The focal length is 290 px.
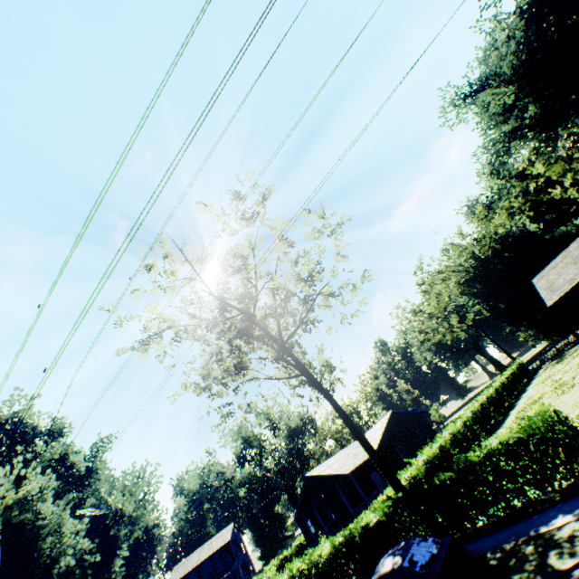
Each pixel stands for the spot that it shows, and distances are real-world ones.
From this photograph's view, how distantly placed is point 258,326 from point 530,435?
15.2 m

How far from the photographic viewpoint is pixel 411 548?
29.3 feet

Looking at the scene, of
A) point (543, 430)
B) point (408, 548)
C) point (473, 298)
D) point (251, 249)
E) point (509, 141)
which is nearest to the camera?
point (408, 548)

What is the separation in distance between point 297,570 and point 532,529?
1636 centimetres

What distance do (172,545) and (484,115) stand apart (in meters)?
108

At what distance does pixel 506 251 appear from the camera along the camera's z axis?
140 ft

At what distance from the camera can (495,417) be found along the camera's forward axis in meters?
29.8

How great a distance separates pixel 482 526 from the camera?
37.2 ft

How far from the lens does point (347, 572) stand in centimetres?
1571

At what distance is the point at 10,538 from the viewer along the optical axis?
60.2 feet

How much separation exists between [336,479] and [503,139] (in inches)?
1821

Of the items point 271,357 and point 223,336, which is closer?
point 223,336

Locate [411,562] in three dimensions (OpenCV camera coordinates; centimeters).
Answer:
(355, 796, 845)

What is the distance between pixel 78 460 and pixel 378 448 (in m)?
30.5

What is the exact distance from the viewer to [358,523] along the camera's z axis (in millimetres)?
15047

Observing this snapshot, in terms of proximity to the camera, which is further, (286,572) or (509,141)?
(509,141)

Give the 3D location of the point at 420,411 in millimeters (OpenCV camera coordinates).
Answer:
(16256, 15131, 36000)

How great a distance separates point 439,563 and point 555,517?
370 centimetres

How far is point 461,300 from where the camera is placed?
4950 centimetres

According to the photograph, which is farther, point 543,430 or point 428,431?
point 428,431

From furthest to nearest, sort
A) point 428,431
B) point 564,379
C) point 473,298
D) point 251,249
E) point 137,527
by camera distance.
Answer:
point 473,298, point 428,431, point 137,527, point 564,379, point 251,249

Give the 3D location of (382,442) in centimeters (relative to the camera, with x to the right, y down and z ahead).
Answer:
(973, 1609, 3038)

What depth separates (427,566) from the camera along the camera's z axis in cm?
812
